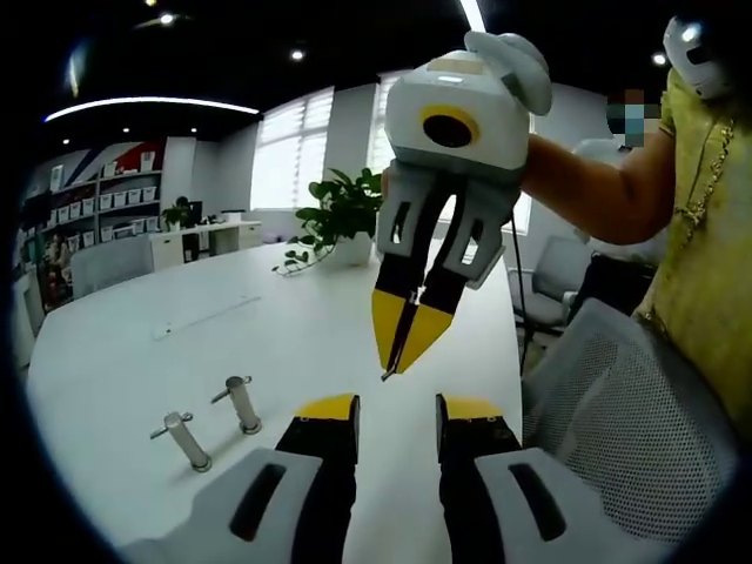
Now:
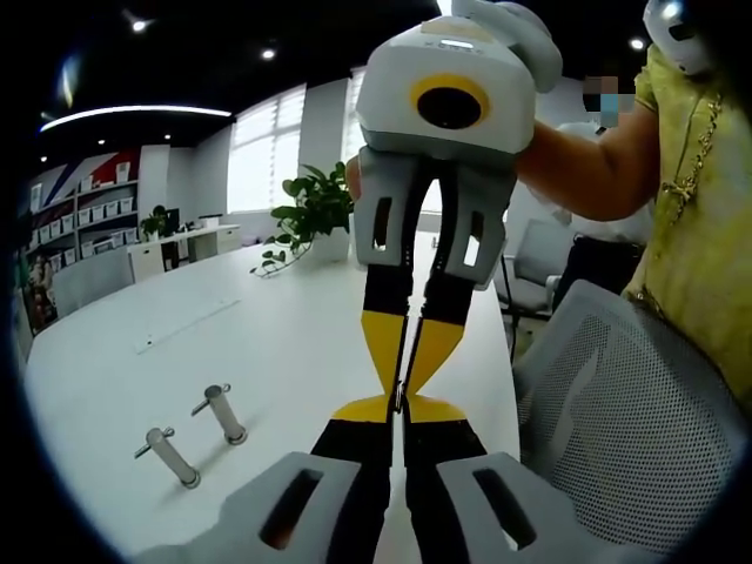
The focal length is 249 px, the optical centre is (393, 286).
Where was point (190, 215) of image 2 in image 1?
[213, 209]
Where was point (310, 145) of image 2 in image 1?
[337, 147]
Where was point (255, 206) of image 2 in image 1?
[278, 204]
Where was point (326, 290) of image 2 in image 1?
[346, 293]
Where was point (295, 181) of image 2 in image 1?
[321, 184]
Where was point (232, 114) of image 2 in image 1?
[259, 112]
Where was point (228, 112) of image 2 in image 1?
[256, 109]
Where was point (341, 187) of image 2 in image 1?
[366, 192]
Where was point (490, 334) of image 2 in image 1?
[501, 342]
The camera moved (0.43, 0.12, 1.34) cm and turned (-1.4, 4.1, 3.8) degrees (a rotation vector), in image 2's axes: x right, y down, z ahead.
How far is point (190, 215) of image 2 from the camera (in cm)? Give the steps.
Same point in image 1: (213, 209)
Lens distortion: too large to triangulate
Estimated depth ≈ 384.3 cm
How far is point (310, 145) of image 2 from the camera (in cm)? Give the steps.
Same point in image 1: (337, 147)
Lens distortion: too large to triangulate
Estimated depth ≈ 257.0 cm
